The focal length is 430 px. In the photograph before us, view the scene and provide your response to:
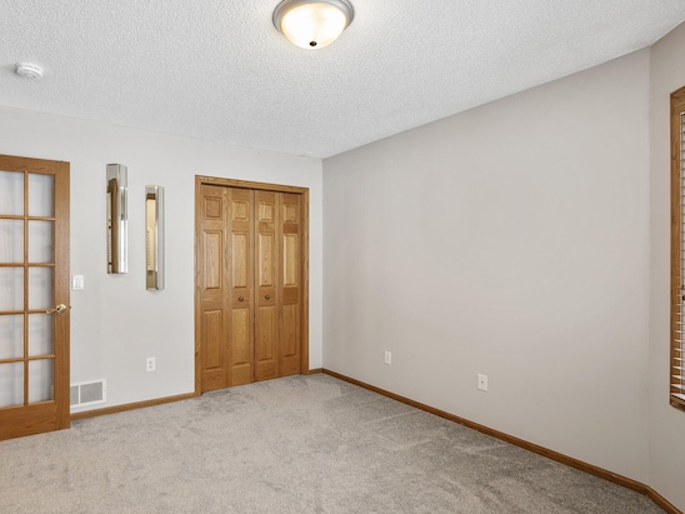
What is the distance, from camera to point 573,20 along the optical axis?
7.01 feet

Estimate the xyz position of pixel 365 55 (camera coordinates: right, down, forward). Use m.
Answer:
(0.13, -1.15, 2.47)

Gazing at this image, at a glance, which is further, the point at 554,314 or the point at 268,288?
the point at 268,288

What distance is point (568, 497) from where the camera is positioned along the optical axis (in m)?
2.39

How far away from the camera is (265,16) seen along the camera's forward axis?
205cm

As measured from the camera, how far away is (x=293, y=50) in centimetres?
240

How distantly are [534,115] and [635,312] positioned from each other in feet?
4.62

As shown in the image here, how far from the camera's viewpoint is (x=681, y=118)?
7.23 ft

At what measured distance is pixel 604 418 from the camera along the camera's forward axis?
8.44 ft

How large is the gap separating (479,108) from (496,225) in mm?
922

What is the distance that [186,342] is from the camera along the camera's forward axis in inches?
161

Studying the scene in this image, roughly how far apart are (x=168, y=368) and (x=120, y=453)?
3.73 ft

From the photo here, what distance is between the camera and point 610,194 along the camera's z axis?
101 inches

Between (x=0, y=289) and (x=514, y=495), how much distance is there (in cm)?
379

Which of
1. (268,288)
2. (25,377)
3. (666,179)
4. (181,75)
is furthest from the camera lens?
(268,288)

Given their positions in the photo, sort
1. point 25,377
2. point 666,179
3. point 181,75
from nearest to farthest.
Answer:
point 666,179 → point 181,75 → point 25,377

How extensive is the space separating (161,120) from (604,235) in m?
3.39

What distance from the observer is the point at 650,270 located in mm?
2394

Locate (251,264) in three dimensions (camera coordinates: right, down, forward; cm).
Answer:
(-98, 8, 462)

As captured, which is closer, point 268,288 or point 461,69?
point 461,69

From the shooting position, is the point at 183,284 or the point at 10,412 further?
the point at 183,284

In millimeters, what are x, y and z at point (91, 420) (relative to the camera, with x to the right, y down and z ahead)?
(-2054, 1341, 3456)

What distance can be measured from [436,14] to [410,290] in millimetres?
2371
